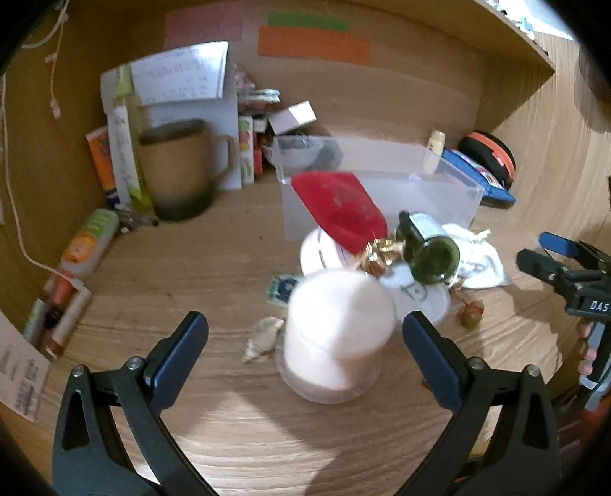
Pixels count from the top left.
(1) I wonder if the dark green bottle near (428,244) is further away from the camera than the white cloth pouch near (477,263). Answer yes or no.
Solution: no
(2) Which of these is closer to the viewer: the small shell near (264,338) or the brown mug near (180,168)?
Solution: small shell
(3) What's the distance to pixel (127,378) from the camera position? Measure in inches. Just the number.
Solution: 2.0
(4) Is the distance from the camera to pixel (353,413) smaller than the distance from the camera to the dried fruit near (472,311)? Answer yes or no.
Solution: yes
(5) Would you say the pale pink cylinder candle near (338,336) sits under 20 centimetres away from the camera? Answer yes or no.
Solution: yes
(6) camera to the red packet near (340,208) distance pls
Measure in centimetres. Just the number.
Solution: 15.2
